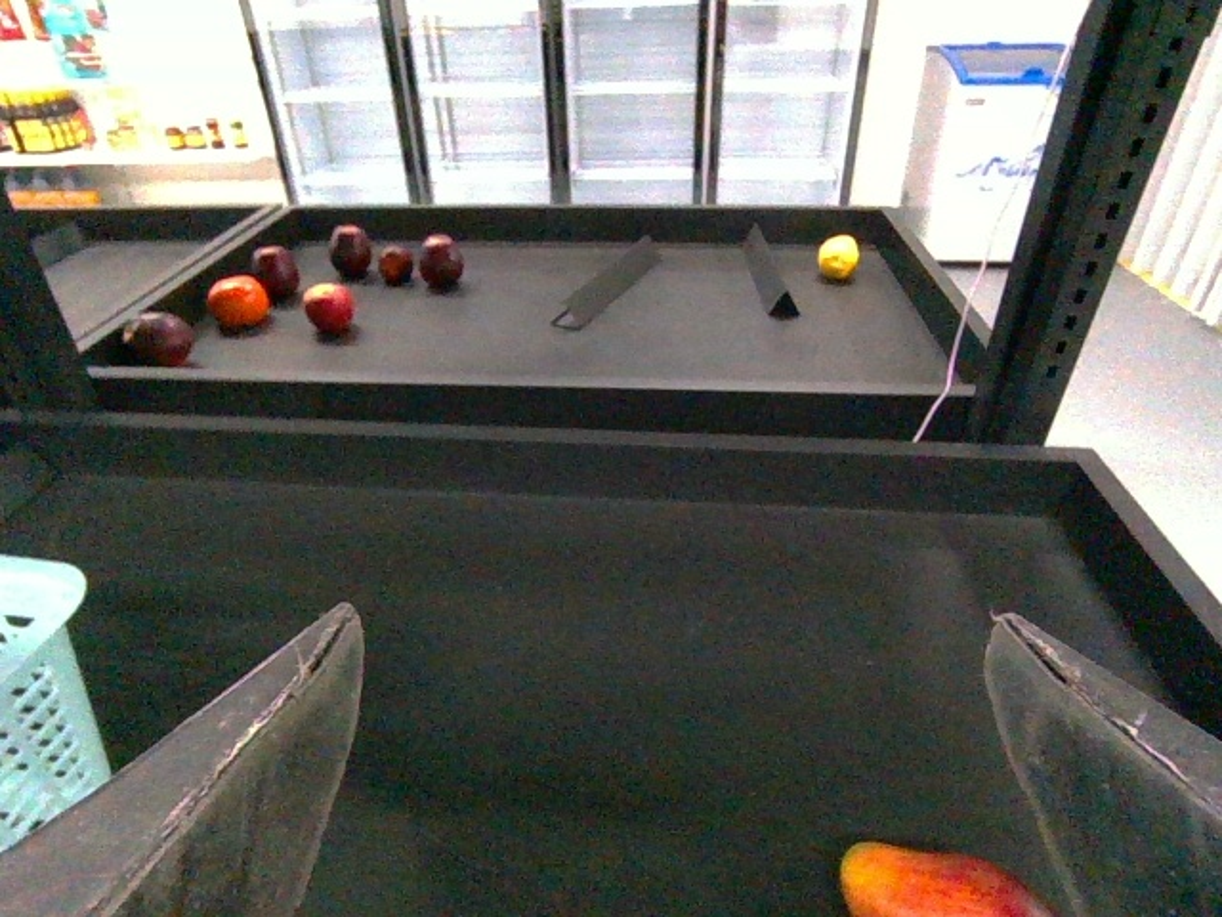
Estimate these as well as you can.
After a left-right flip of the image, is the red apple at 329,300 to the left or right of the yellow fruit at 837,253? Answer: right
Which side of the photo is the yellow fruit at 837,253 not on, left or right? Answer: left
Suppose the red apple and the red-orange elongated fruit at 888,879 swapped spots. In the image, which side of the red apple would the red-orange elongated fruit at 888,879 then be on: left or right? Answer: left
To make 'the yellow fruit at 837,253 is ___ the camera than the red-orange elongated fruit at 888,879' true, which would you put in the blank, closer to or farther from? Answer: farther from
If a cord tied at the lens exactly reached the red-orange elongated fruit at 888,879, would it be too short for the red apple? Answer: yes
